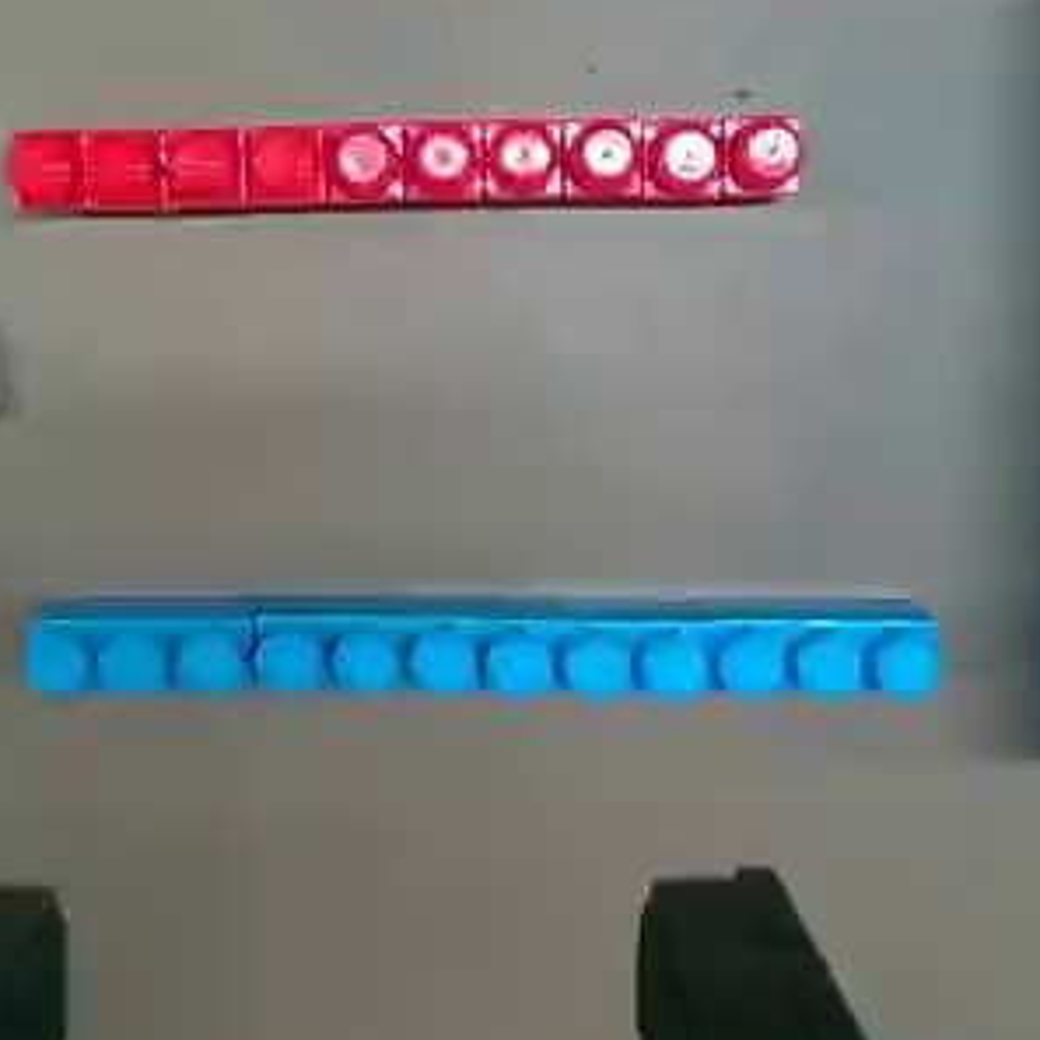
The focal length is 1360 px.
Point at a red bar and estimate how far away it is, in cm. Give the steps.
Pixel: (516, 159)
Endpoints: (8, 173), (803, 158)
Apparent size = sqrt((803 - 8)^2 + (173 - 158)^2) = 795 px
True size: about 30.4 cm
Depth = focal length * true size / apparent size = 1360 * 30.4 / 795 = 52.0 cm
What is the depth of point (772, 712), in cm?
60.5
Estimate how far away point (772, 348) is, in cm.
57.8
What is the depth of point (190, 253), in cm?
57.7
